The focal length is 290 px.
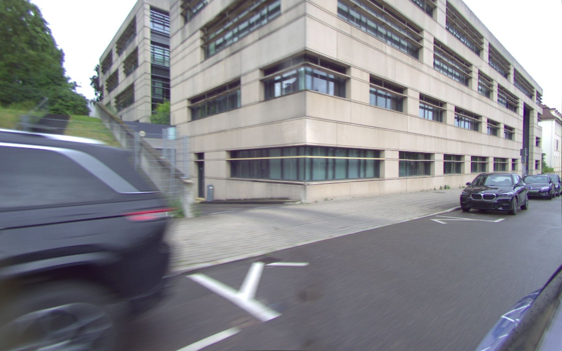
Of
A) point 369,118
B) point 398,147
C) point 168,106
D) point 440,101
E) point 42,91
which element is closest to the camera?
point 369,118

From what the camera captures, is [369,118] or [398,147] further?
[398,147]

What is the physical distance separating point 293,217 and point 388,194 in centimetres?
1014

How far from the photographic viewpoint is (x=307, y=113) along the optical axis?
13.3 meters

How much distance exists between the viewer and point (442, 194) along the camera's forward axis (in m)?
18.0

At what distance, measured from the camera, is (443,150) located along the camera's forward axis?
23.7 meters

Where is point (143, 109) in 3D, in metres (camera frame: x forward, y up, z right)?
(31.85, 6.60, -14.67)

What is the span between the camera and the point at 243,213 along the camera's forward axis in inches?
395

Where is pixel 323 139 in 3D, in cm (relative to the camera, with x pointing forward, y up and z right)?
(1408, 152, 224)

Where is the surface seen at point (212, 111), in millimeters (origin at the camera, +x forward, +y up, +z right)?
(21302, 4324, -4740)

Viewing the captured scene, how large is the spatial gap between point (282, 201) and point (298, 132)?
3.23 metres

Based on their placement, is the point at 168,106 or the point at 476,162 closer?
the point at 168,106

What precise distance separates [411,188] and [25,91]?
116 feet

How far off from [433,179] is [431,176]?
389 mm

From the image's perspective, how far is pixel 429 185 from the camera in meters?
22.2

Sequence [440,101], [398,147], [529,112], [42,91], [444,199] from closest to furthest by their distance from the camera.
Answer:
[444,199]
[398,147]
[440,101]
[42,91]
[529,112]

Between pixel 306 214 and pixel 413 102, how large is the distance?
48.5 feet

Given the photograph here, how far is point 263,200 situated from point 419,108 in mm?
13597

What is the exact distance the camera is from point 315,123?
1368 centimetres

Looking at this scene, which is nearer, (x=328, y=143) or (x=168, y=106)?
(x=328, y=143)

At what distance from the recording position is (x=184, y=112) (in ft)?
77.3

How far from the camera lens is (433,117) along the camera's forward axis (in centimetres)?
2237

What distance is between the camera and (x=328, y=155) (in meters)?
14.3
